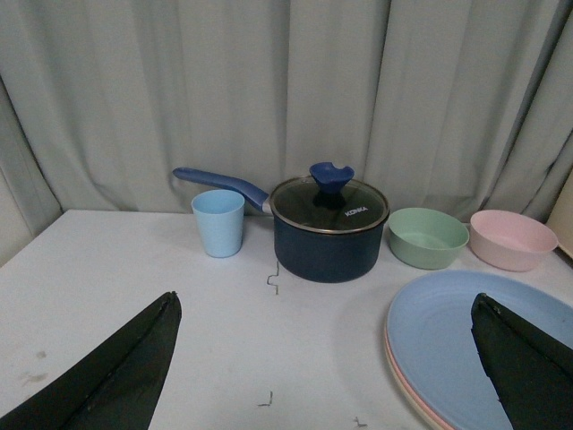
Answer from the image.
the surface at 539,314 distance to camera:
42.6 cm.
range to the surface at 338,62:
48.1 cm.
range to the surface at 70,111:
53.9 cm.
camera-to-surface at 229,240 distance:
53.0 cm.
depth at the surface at 261,309:
45.5 cm.
the surface at 228,108 z-depth:
51.9 cm.
distance from camera to the surface at 535,189:
58.8 cm.
